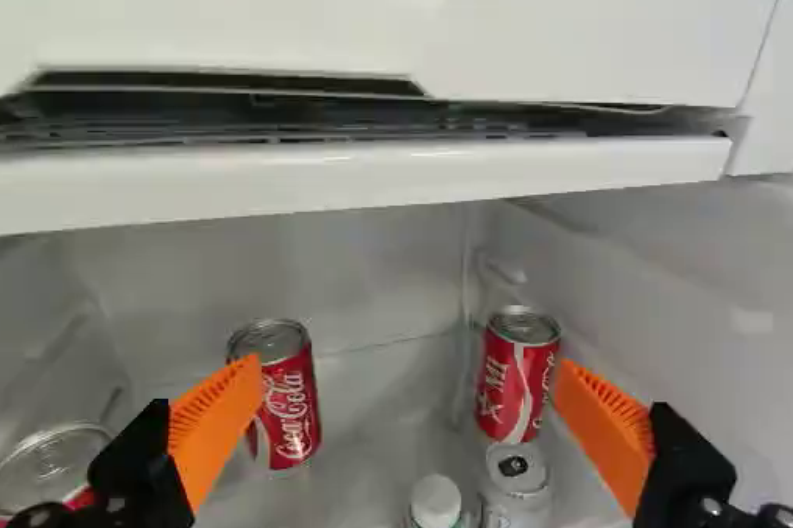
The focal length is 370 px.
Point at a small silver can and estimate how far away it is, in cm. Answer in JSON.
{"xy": [516, 494], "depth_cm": 29.3}
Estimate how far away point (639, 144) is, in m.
0.127
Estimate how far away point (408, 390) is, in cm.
48.0
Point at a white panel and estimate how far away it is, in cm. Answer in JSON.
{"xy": [368, 11], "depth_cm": 8.1}
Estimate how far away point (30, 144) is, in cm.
7.8
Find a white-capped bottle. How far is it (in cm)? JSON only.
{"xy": [435, 505], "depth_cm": 29.9}
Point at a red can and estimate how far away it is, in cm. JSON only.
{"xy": [281, 411], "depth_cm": 25.6}
